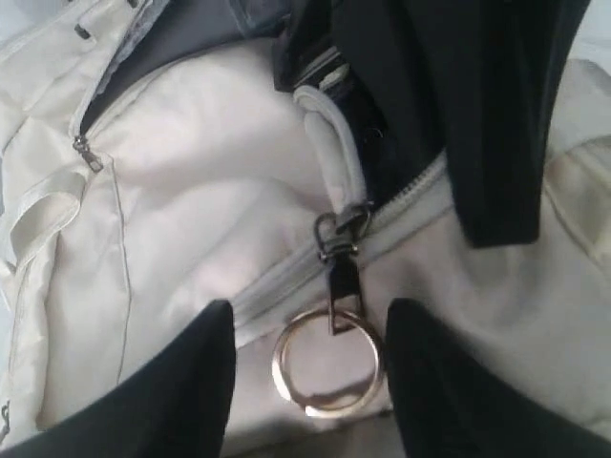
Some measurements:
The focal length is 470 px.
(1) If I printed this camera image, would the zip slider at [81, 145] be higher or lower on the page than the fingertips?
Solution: higher
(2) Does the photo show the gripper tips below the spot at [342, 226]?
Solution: yes
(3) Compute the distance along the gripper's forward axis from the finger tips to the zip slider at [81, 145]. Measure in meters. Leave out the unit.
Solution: 0.277
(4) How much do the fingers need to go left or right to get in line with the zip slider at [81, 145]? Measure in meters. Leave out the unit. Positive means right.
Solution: -0.182
